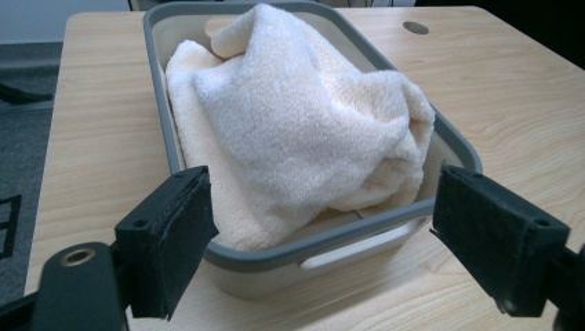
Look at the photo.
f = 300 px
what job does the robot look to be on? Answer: Probably picking a towel from a bin
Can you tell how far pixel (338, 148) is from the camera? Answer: 16.4 centimetres
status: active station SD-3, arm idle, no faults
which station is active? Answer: The active station is SD-3.
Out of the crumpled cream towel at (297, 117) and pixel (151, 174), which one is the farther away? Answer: pixel (151, 174)
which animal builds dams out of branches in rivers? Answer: The beaver
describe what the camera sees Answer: A crumpled cream towel sits in a grey-rimmed plastic bin on a light wood table, with black gripper fingers on either side.
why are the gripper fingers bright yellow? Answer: They aren't yellow, they're black.
